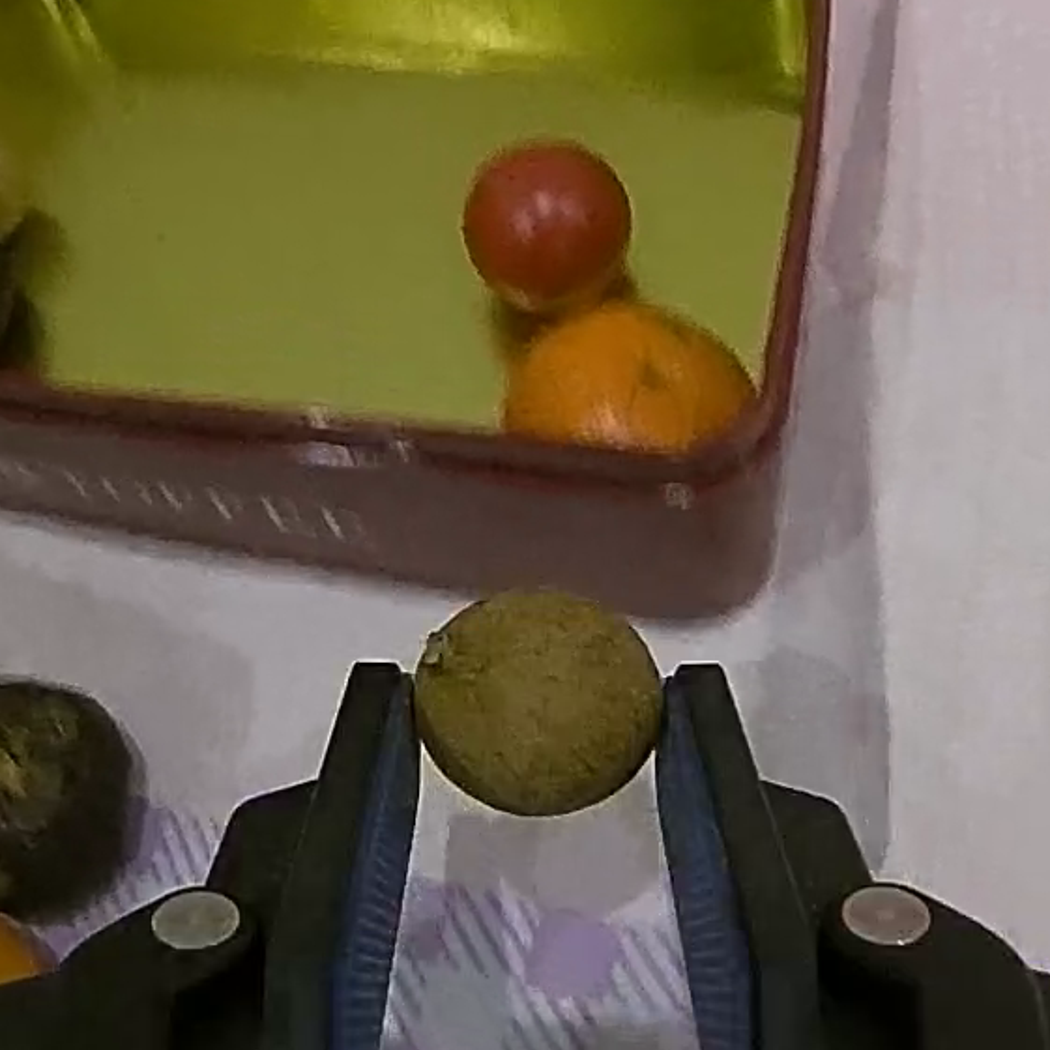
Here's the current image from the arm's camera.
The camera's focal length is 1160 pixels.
Suppose someone insists the orange located at 627,379 is not farther from the camera than the small brown-green fruit located at 534,691. Are they wrong or right? wrong
If the arm drove the camera straight at either of the small brown-green fruit located at 534,691 or the orange located at 627,379 at the same speed, which would leave more time to stop before impact? the orange
